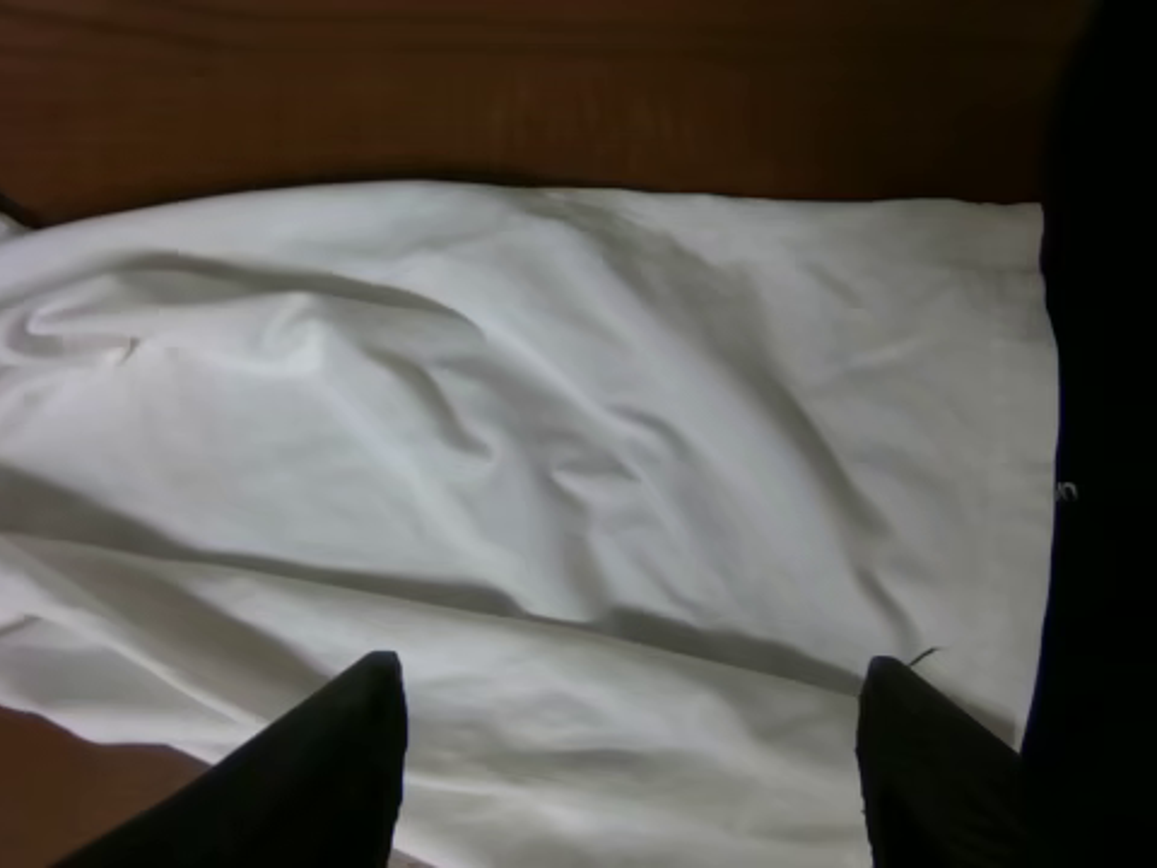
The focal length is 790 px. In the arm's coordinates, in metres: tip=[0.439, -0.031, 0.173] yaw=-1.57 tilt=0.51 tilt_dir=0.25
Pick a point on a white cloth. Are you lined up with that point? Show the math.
White cloth: pixel (601, 444)
Spot straight below the gripper: (705, 563)
Offset right in the image ≈ -0.038 m
Offset up in the image ≈ 0.041 m
Image right, in the arm's axes = (cos(yaw), sin(yaw)) = (cos(-1.57), sin(-1.57)) = (0.001, -1.000)
Image up, in the arm's axes = (-sin(yaw), cos(yaw)) = (1.000, 0.001)
Move = offset right × image right + offset up × image up = -0.038 × (0.001, -1.000) + 0.041 × (1.000, 0.001) = (0.041, 0.038) m
New position = tip + move = (0.439, -0.031) + (0.041, 0.038) = (0.480, 0.007) m
Distance to move = √(0.041² + 0.038²) = 0.056 m
Lined up (within 0.02 m)? 0.056 ≥ 0.02, so no
